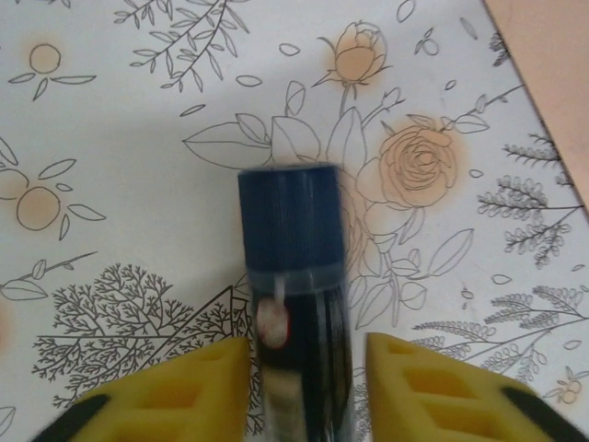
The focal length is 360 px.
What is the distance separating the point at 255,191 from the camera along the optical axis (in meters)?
0.077

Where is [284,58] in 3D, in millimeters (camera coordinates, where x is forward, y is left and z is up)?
(108, 4, 50)

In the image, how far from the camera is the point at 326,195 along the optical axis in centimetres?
7.9

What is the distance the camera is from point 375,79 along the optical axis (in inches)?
4.42

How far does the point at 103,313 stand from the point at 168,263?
2.4cm

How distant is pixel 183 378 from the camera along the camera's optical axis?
2.82 inches

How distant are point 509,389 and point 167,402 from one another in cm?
6.6

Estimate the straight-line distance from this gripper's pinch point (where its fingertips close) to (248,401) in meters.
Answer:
0.033

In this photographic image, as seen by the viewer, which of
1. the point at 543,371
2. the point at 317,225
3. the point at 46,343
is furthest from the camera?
the point at 543,371

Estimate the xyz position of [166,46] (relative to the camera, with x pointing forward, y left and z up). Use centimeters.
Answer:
(10.4, 3.9, 5.1)

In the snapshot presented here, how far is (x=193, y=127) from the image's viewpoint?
0.348 ft

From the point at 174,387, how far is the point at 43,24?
0.104 meters

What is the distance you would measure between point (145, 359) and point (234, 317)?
0.029 m

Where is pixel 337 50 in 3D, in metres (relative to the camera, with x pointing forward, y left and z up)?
(0.110, -0.012, 0.053)

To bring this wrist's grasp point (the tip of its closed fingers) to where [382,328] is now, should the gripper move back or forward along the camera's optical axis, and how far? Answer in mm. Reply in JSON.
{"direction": "forward", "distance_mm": 23}

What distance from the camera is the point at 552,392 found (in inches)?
4.92

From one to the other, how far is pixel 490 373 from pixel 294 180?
0.055 meters

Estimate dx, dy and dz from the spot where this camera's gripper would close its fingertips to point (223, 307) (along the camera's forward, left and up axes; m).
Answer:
(0.016, 0.025, 0.008)

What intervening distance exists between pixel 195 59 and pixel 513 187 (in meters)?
0.110

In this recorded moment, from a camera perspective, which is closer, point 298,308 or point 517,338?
point 298,308

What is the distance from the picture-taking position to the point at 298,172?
0.077 metres

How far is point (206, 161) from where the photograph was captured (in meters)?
0.107

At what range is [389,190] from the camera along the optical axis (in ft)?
0.375

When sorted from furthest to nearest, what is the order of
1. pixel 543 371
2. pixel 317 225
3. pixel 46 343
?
pixel 543 371, pixel 46 343, pixel 317 225

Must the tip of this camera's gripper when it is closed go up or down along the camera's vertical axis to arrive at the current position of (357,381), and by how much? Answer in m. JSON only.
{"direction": "down", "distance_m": 0.018}
